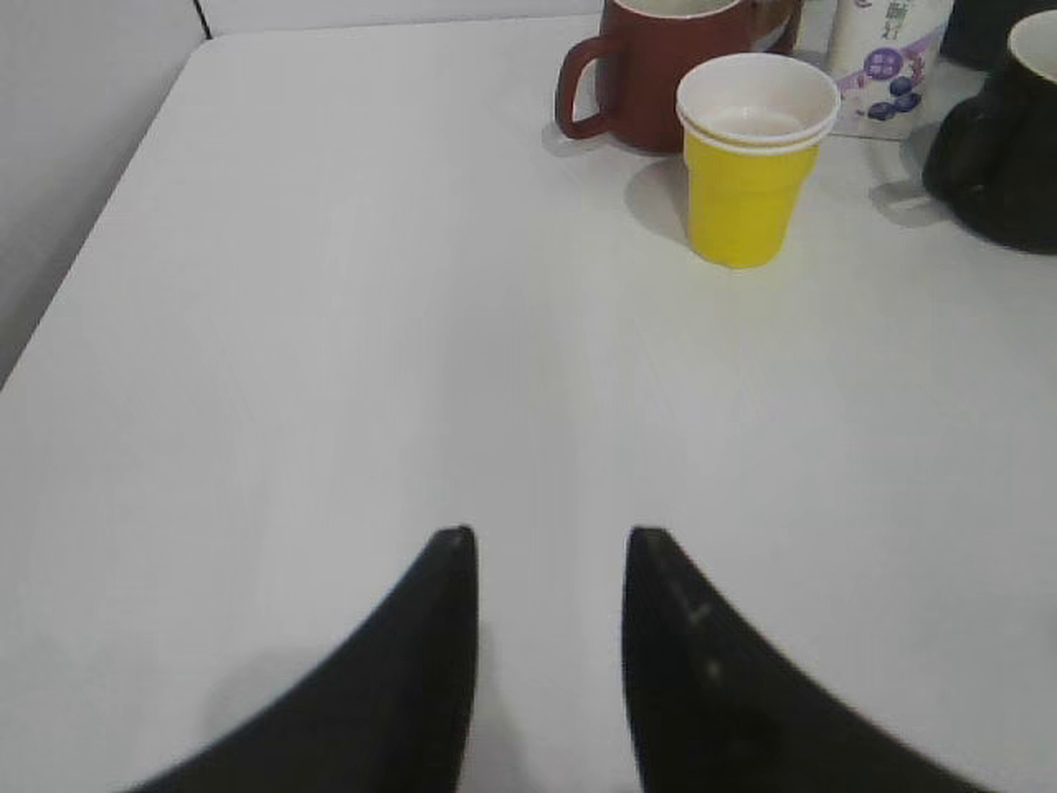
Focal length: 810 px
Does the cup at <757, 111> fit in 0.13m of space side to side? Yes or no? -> yes
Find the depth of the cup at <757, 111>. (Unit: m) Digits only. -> 0.404
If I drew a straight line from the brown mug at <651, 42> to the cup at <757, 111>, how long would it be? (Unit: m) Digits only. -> 0.073
